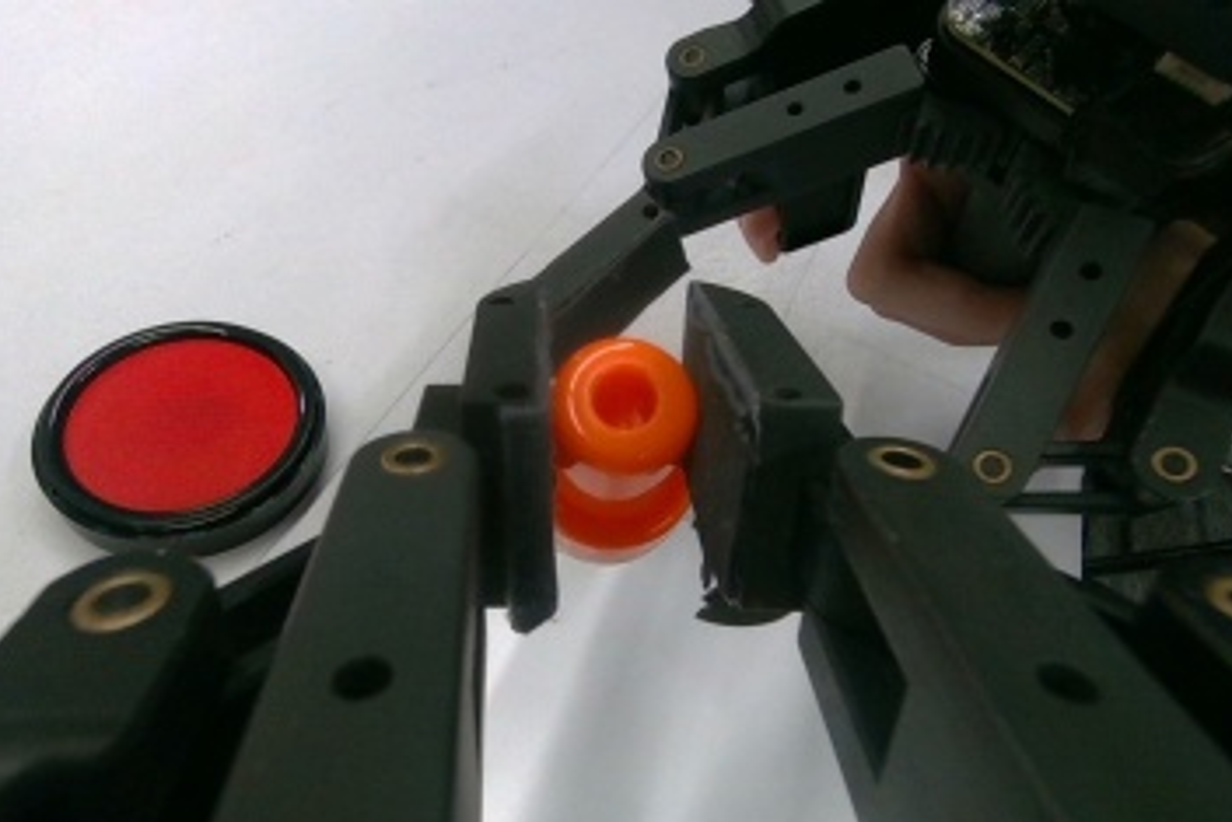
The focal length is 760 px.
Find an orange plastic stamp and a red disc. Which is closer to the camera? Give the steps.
Orange plastic stamp: at (621, 386), depth ≈ 10.7 cm
Red disc: at (180, 428), depth ≈ 19.1 cm
Comparison: 10.7 < 19.1
Answer: orange plastic stamp
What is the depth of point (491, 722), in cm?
17.0
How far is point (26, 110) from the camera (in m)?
0.277
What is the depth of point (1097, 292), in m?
0.113
